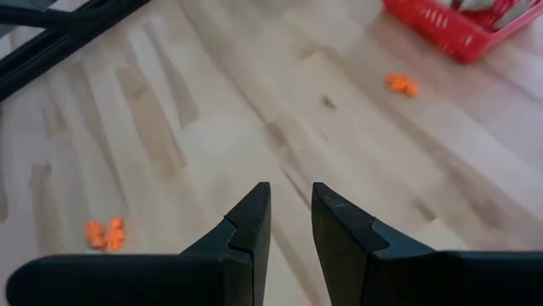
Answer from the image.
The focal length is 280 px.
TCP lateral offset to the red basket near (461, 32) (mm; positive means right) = 164
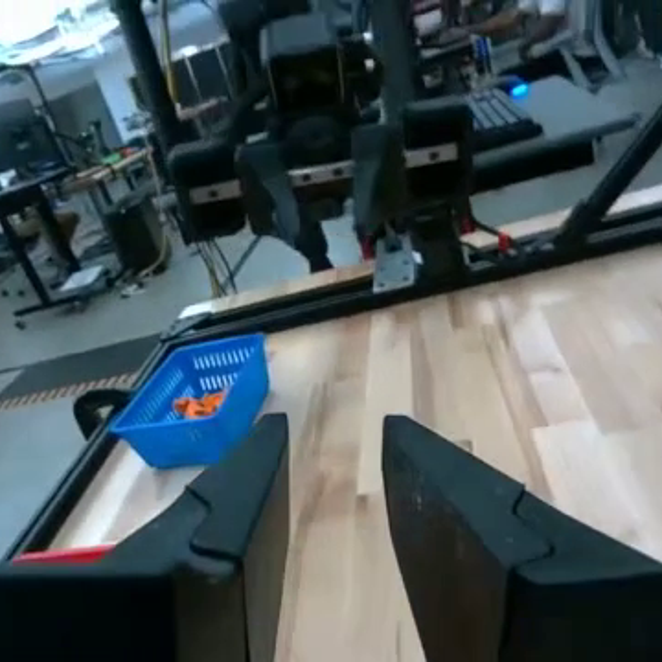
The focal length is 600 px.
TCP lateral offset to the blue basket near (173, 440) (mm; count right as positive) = -108
